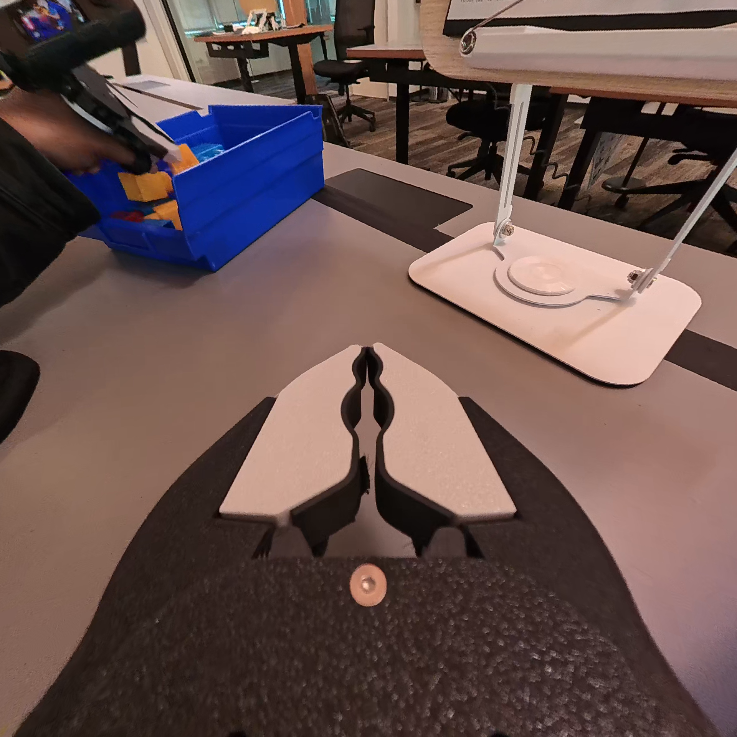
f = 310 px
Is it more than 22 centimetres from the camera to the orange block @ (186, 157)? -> yes
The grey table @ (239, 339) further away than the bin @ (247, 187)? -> no
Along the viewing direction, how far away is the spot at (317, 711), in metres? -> 0.04 metres
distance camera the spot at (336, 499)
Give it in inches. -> 3 inches
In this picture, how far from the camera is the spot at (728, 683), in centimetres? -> 13 centimetres
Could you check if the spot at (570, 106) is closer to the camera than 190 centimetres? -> no
